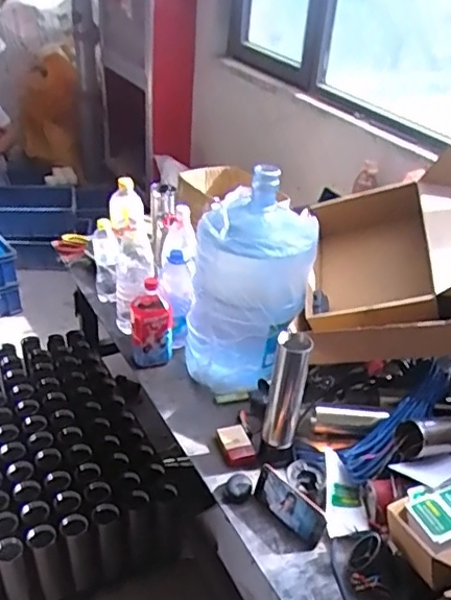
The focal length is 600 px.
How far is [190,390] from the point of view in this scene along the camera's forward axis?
4.576 feet

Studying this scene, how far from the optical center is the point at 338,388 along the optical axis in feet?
4.31

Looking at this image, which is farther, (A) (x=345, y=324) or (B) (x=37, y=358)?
(B) (x=37, y=358)

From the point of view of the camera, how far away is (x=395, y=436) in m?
1.12

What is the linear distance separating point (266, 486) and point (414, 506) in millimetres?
276

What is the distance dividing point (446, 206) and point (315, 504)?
80.8 centimetres

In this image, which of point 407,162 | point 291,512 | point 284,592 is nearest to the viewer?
point 284,592

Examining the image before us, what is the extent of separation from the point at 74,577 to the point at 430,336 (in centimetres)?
108.3

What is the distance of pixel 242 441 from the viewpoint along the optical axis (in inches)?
48.51

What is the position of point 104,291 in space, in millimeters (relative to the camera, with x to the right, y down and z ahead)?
(-343, -21, 1727)

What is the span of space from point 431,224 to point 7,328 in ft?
6.33

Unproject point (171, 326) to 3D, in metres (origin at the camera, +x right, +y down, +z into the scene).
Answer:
(-0.129, 0.064, 1.446)

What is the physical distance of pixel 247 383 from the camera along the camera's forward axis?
1.42m

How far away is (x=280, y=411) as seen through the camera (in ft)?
3.85

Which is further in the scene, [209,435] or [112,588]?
[112,588]

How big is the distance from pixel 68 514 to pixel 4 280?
4.681 feet

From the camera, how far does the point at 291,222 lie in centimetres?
129.3

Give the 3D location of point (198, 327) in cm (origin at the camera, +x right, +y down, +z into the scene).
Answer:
(-6.2, 6.4, 139.4)

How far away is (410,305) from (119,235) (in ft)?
2.54

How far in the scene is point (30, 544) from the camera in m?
1.39

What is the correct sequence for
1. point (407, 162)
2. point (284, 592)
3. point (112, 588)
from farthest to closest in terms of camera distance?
point (407, 162), point (112, 588), point (284, 592)

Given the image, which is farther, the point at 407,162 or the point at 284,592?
the point at 407,162

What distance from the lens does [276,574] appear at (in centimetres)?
99.1
